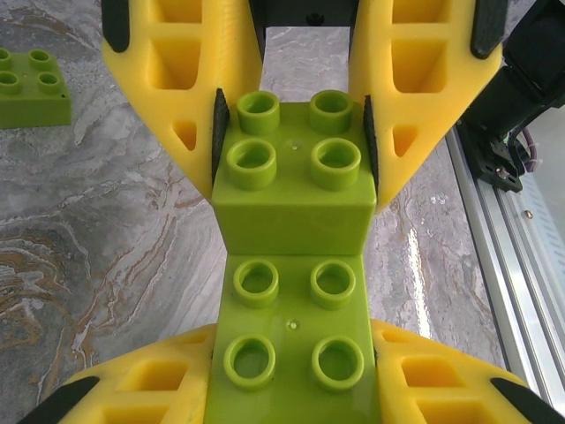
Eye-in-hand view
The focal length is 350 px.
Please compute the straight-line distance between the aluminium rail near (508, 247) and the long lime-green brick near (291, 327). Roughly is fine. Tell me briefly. 13 in or so.
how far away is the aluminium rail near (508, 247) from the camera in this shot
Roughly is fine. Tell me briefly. Close to 13 in.
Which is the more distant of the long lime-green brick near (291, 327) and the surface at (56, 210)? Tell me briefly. The surface at (56, 210) is further away.
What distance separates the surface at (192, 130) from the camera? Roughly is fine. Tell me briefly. That's 3 in.
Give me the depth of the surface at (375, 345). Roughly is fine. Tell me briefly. 3 in or so.
